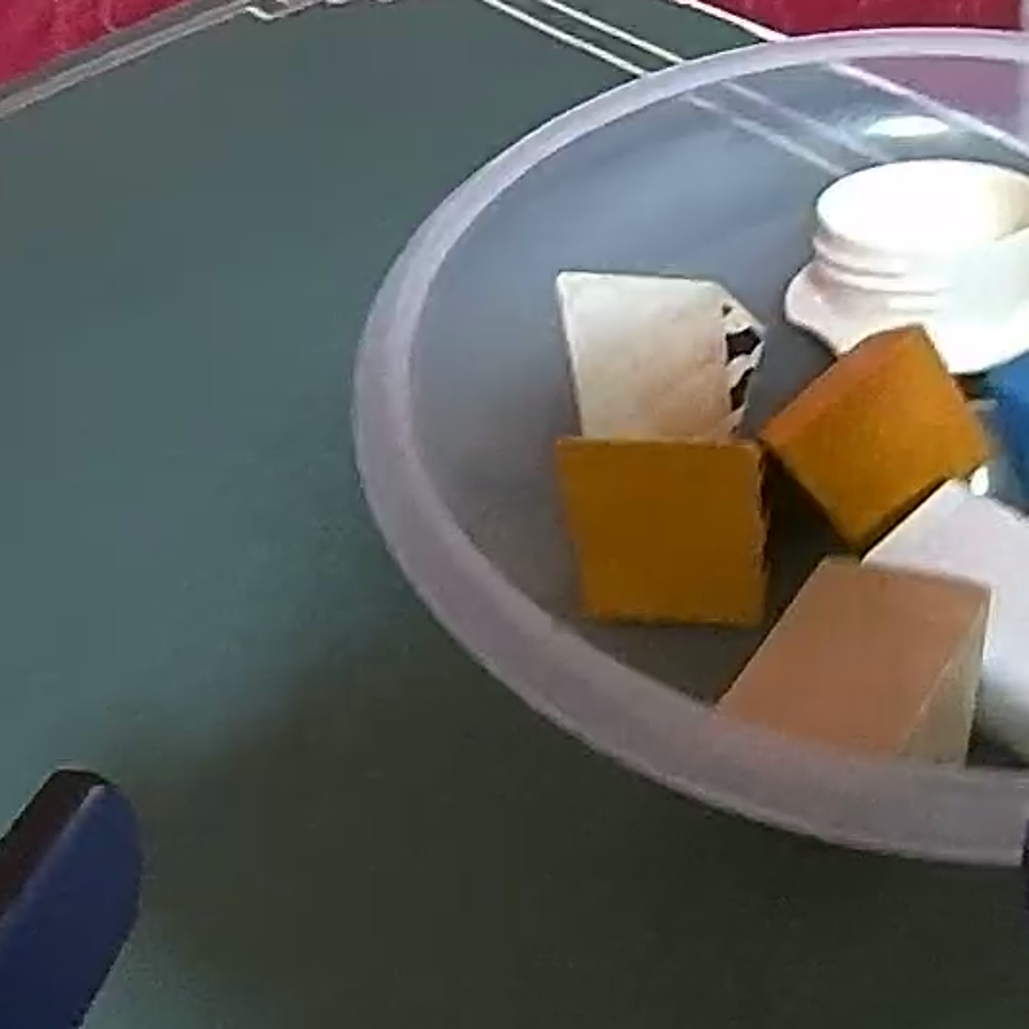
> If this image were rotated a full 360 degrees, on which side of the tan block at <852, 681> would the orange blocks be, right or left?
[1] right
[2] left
2
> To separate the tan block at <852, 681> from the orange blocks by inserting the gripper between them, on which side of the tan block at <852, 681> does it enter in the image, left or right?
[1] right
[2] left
2
